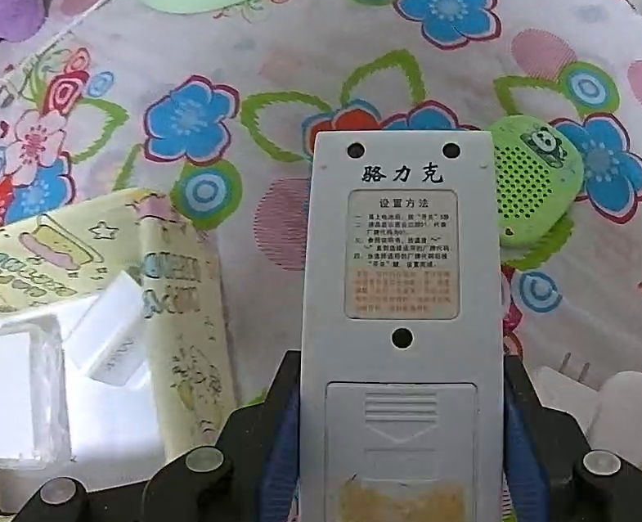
Relative to the camera, the spot at pixel (37, 14) sits at a depth of 16.2 in.
Along the camera's viewing axis, the spot at pixel (248, 473) is 3.2 in out.
Taking depth into account, the spot at pixel (37, 14) and the spot at pixel (626, 410) are 23.6 in apart.
Of the spot at pixel (363, 203) and the spot at pixel (588, 227), the one in front from the camera's view is the spot at pixel (363, 203).
The range from the camera to the spot at pixel (271, 259) is 11.9 in.
The spot at pixel (626, 410) lies at roughly 9.0 in from the camera.
distance from the spot at pixel (588, 227) to the spot at pixel (313, 20) is roughly 10.3 in
From the lens, the spot at pixel (313, 20) is about 14.5 in away.
